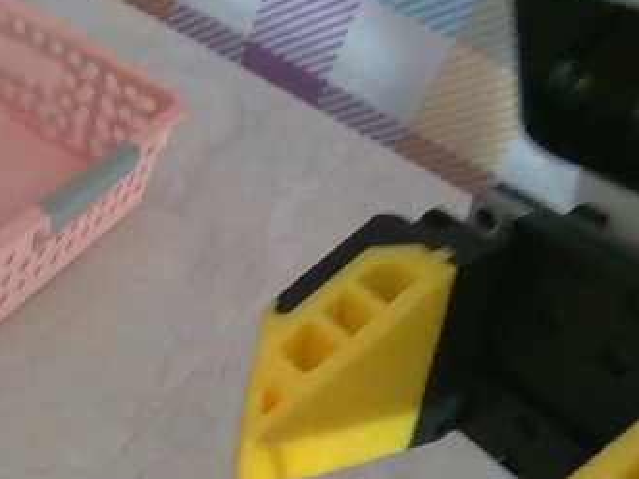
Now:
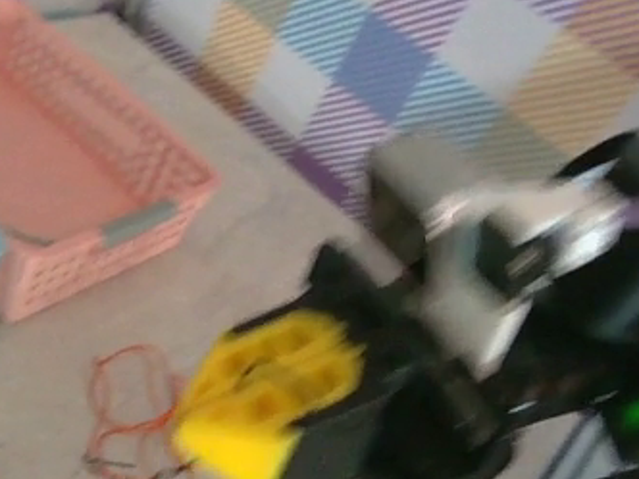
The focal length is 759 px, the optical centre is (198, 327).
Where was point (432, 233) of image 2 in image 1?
moved
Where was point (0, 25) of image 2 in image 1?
out of view
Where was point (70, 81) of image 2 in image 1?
out of view
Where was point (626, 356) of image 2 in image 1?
out of view
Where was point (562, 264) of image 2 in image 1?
out of view
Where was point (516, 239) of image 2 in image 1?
out of view
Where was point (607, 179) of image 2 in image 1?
out of view
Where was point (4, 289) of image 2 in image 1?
out of view
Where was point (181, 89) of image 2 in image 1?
out of view
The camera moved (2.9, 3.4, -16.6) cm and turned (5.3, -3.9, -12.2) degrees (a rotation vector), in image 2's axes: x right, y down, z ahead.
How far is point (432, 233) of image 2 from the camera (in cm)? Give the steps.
Same point in image 1: it moved, so can't triangulate
Estimated depth: about 22.6 cm
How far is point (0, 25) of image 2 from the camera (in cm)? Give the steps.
Same point in image 1: out of view, so can't triangulate
Estimated depth: about 70.9 cm
